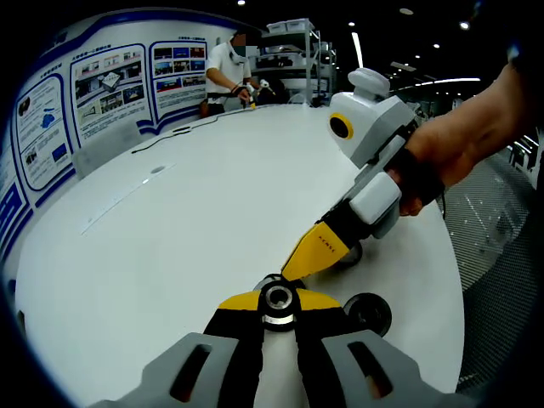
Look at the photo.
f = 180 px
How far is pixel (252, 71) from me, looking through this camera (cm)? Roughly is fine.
201 centimetres

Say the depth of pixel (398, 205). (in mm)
107 millimetres

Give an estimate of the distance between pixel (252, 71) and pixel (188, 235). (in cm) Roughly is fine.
270 centimetres

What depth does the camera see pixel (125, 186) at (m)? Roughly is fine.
0.32 metres

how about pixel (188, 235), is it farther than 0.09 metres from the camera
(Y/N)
Y

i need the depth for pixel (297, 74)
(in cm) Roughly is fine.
211 centimetres

